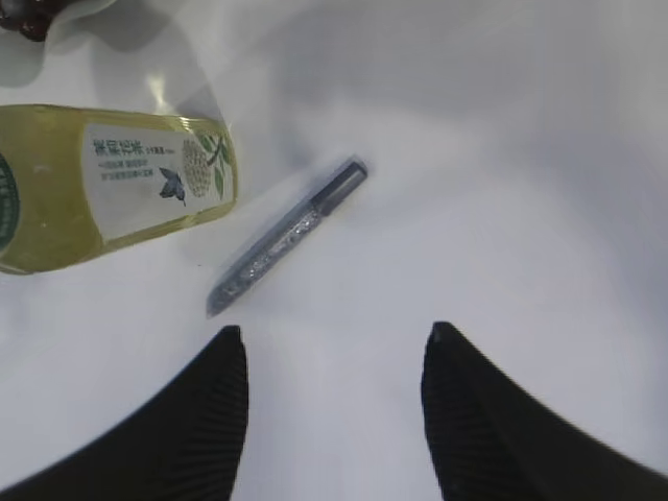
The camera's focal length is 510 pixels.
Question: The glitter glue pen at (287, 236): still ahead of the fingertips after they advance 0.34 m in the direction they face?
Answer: no

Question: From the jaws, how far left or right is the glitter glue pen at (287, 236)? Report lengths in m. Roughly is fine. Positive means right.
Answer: -0.02

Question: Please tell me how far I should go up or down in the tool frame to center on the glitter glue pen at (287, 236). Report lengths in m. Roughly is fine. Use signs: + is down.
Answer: 0.05

